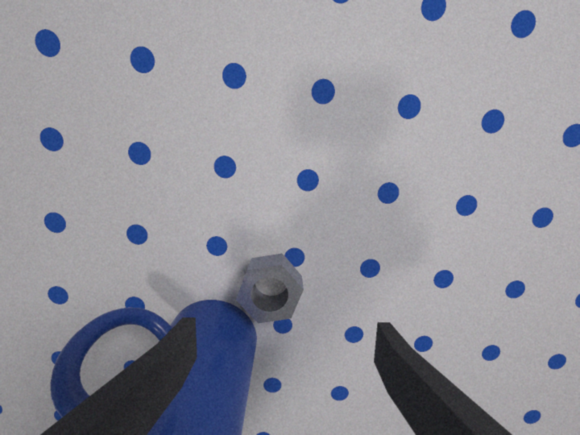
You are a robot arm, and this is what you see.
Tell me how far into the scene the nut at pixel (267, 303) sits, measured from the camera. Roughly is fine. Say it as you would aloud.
Eighteen centimetres
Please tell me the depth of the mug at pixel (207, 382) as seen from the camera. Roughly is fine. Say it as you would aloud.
Thirteen centimetres
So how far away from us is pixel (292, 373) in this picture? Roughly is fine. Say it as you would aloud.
Twenty-one centimetres
